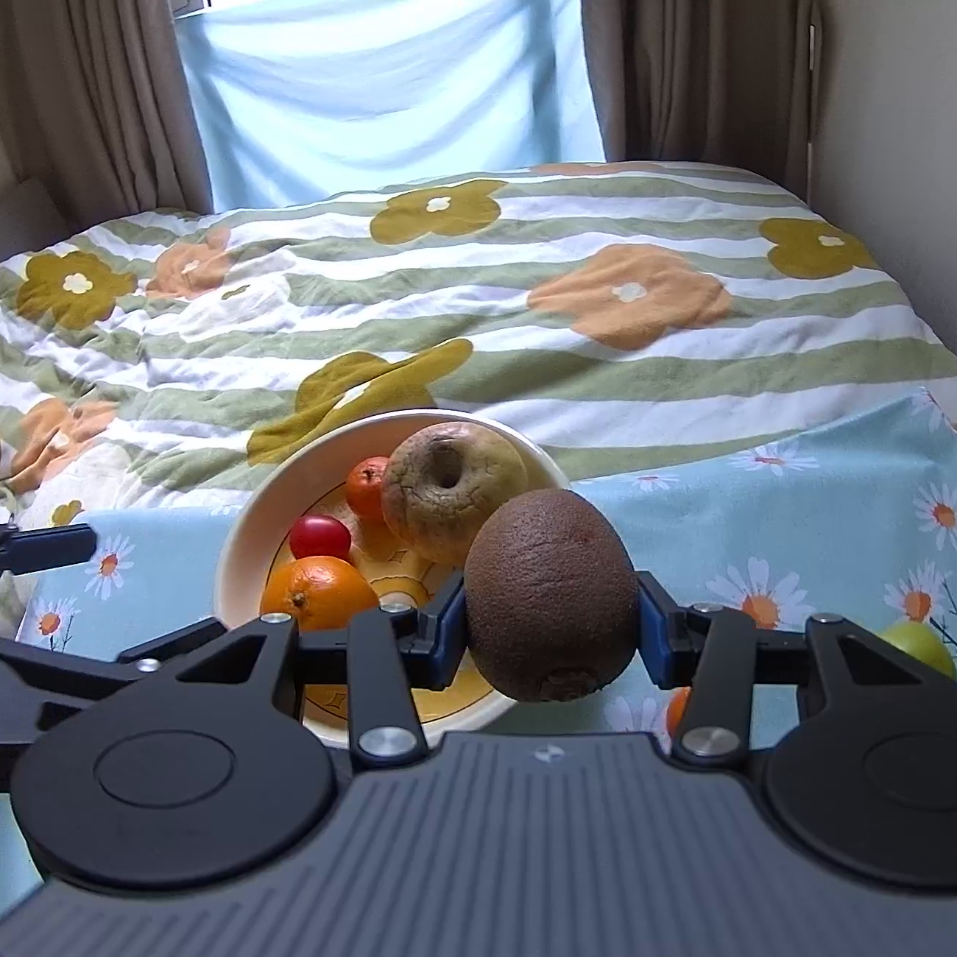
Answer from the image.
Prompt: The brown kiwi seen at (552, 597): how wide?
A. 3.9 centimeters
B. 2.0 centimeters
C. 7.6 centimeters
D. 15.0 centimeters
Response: A.

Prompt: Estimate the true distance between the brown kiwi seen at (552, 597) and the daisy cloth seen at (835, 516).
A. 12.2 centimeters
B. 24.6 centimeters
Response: B.

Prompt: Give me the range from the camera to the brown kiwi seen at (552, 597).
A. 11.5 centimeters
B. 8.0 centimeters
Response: A.

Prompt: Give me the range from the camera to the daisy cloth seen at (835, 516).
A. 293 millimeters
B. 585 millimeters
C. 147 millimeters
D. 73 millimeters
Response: A.

